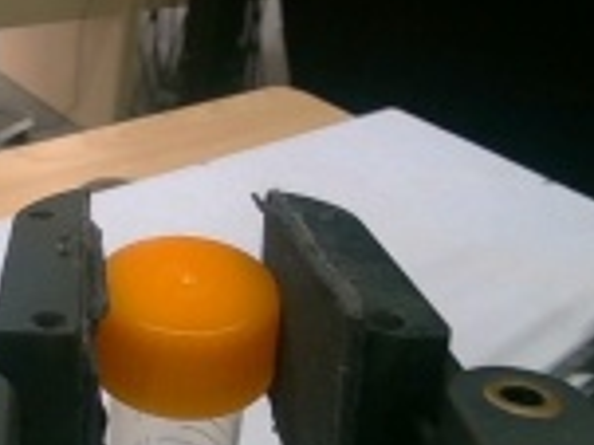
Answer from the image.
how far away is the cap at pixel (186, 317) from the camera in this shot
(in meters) 0.093 m
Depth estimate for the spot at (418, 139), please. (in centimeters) 63.6 cm
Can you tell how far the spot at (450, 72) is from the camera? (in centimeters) 135.2 cm
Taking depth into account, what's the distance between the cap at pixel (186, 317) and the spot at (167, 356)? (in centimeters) 0.5 cm
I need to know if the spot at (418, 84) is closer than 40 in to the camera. no
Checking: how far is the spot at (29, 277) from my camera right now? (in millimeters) 82 mm
